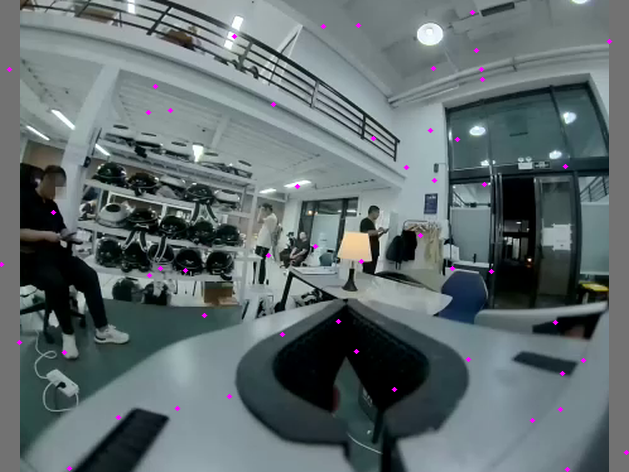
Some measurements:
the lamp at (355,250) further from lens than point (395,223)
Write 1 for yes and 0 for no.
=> 0
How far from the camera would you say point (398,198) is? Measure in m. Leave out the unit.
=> 4.16
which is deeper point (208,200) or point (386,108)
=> point (386,108)
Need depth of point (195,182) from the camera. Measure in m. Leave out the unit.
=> 2.30
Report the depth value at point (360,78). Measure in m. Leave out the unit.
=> 3.40
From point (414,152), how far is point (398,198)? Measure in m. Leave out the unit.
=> 1.19
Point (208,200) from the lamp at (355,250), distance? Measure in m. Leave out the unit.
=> 1.86
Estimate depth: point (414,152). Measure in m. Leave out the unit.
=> 3.88
